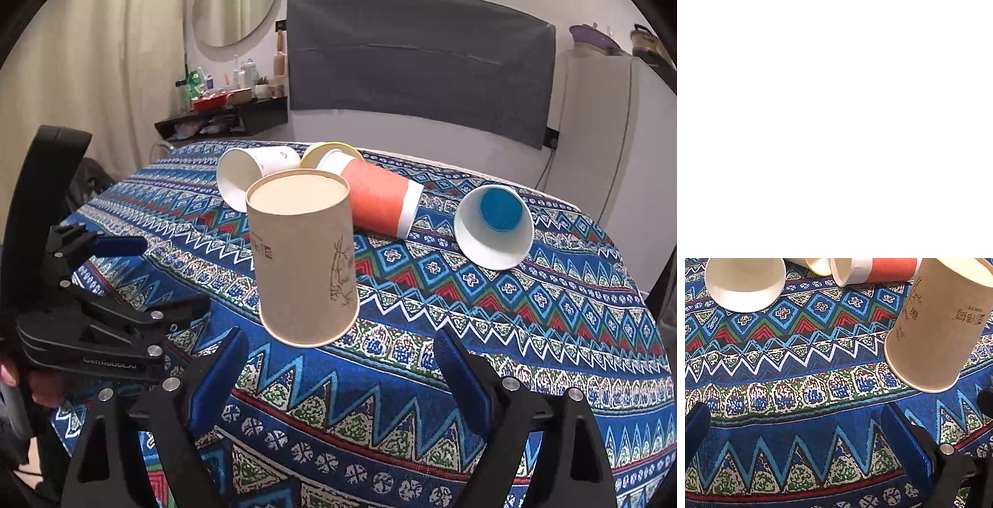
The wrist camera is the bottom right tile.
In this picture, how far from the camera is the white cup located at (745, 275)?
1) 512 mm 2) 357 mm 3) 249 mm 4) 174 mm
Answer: 4) 174 mm
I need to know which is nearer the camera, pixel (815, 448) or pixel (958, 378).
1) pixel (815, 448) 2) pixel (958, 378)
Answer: 1) pixel (815, 448)
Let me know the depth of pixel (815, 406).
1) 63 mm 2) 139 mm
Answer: 2) 139 mm
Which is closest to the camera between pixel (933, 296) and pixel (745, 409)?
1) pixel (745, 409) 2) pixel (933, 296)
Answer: 2) pixel (933, 296)
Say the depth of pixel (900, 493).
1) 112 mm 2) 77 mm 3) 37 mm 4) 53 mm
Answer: 1) 112 mm
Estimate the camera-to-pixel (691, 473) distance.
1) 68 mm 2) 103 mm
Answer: 2) 103 mm
